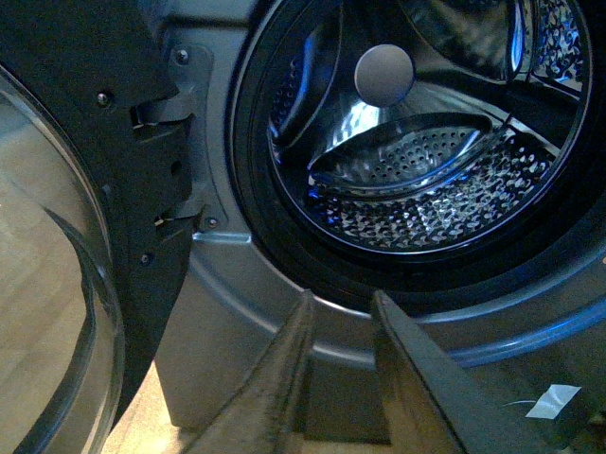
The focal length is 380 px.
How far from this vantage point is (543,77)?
614 mm

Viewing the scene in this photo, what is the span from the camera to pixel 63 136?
0.20 metres

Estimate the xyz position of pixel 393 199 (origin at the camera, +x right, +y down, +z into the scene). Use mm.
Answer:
(191, -71, 796)

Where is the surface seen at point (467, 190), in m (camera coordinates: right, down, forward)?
(0.319, -0.082, 0.731)

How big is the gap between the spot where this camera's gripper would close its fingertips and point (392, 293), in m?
0.34

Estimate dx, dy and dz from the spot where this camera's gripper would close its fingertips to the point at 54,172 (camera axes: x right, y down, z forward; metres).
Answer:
(-0.143, -0.051, 0.098)

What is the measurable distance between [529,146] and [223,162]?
0.57m

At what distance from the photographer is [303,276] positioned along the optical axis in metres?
0.40

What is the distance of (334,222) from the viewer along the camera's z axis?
76.2 centimetres

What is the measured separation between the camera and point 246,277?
397mm

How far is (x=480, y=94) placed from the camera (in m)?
0.71

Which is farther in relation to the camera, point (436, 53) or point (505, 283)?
point (436, 53)

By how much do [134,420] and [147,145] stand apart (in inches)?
20.25

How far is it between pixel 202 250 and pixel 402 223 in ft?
1.55

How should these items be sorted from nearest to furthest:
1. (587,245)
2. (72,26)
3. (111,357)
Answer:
(72,26) → (111,357) → (587,245)

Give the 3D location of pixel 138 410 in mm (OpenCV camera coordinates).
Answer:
(-265, 288, 605)

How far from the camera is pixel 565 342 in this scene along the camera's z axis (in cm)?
42.6

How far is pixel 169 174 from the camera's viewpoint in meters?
0.29

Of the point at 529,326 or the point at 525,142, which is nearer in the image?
the point at 529,326

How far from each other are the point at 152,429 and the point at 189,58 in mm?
552

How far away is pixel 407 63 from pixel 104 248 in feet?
2.00

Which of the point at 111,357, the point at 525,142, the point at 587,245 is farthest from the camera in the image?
the point at 525,142

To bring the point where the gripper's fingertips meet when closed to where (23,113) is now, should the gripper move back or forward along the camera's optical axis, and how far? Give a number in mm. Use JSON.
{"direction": "forward", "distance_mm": 80}

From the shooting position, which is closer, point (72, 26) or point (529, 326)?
point (72, 26)

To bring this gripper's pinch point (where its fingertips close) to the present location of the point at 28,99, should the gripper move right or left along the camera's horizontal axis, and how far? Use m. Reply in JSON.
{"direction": "left", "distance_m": 0.144}

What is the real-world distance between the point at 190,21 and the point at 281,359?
0.27m

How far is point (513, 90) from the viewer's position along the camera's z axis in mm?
676
